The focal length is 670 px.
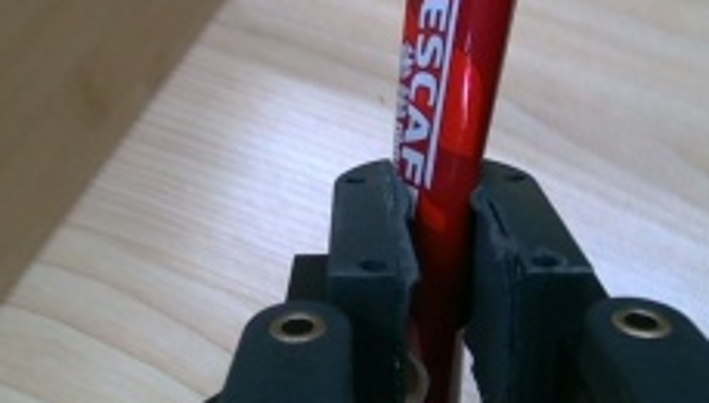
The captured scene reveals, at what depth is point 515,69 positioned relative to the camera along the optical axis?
0.219m

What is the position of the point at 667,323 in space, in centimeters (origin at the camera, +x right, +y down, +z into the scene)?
(3.3, 1.3, 7.0)

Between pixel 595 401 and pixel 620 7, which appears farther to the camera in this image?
pixel 620 7

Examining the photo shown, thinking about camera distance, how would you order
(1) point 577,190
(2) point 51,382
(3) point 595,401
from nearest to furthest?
(3) point 595,401 < (2) point 51,382 < (1) point 577,190

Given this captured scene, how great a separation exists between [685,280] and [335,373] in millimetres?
150

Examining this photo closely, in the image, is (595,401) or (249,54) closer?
(595,401)

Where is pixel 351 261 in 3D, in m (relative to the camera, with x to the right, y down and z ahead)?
(0.000, 0.007, 0.079)

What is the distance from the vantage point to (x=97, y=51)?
0.610ft

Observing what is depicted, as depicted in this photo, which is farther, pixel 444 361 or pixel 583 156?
pixel 583 156

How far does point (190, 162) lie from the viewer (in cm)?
20.7

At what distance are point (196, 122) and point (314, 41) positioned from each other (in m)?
0.049

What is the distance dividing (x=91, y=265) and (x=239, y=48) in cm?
8.7

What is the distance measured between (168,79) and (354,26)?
0.214 ft

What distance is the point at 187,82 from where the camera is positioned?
222 mm

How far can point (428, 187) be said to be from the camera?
9.5 centimetres

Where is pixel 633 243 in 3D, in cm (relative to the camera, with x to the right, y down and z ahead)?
(7.9, 1.2, 18.8)

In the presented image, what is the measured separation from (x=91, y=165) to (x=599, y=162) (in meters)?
0.153

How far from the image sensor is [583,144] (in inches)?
8.05

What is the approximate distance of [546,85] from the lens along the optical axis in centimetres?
21.6

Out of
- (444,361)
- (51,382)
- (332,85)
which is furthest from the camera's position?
(332,85)

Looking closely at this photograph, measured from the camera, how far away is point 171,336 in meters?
0.181

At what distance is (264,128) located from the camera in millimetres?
212

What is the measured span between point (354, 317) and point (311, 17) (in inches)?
6.93
